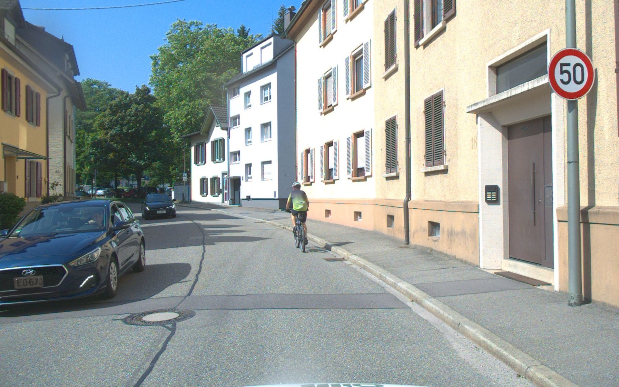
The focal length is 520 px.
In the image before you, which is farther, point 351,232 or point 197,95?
point 197,95

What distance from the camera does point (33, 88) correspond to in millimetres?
20632

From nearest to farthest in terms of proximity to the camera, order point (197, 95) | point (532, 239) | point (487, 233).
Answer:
point (532, 239)
point (487, 233)
point (197, 95)

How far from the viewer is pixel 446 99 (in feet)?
36.0

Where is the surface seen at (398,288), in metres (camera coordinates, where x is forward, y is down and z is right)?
(8.39, 1.51, 1.35)

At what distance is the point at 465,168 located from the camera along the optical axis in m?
10.1

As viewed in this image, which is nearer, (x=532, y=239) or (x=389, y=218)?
(x=532, y=239)

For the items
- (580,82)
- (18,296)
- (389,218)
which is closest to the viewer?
(580,82)

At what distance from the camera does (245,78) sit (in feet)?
141

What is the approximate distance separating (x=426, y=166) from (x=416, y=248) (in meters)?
1.83

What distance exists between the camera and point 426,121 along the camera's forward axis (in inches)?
475

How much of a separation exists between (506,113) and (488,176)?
3.60ft

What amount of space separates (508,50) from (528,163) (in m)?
1.78

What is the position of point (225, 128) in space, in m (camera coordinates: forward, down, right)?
(45.71, -5.17, -7.83)

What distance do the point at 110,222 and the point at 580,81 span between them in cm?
810

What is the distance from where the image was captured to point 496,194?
29.7 feet

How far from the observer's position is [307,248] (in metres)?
13.4

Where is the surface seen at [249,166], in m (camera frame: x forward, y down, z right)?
(43.17, -1.85, -5.39)

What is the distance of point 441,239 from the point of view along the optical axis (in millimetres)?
11223

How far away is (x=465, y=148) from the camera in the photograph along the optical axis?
33.0ft

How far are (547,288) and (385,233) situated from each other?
8.57 metres

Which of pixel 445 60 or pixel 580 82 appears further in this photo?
pixel 445 60

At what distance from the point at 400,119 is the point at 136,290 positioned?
340 inches
